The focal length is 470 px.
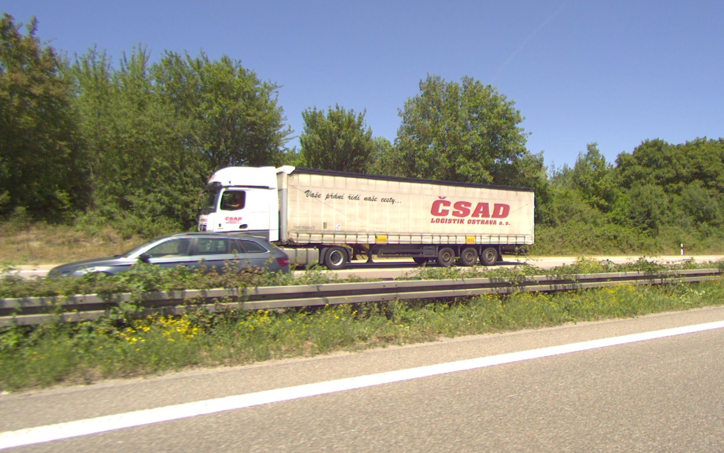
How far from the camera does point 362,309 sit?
7.62 meters

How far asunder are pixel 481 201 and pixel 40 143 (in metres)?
22.0

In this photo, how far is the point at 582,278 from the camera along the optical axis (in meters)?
9.87

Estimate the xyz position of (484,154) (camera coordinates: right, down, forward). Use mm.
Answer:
(11334, -6353, 42761)

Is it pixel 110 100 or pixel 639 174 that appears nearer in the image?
pixel 110 100

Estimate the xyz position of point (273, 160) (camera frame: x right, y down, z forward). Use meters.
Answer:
(-6.23, -4.56, 34.49)

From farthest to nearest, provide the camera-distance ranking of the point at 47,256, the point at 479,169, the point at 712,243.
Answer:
the point at 712,243, the point at 479,169, the point at 47,256

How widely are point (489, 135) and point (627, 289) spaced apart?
30.4 metres

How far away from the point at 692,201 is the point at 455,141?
34.1 m

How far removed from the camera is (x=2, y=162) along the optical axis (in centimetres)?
2470

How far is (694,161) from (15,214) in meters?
68.1

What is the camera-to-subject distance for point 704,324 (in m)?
7.52

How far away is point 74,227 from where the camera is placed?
25820 mm

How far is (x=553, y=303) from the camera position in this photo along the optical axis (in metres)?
8.45

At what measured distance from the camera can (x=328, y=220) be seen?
19773 millimetres

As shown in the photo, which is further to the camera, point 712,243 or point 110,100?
point 712,243

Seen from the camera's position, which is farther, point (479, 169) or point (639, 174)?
point (639, 174)

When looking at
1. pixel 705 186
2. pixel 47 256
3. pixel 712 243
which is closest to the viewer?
pixel 47 256

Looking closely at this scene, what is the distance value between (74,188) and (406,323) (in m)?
25.5

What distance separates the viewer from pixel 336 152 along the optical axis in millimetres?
33418

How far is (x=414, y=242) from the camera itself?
72.9 ft

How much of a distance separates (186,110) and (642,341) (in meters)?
30.0

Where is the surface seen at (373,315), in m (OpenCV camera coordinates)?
(0.18, 1.30, 7.26)
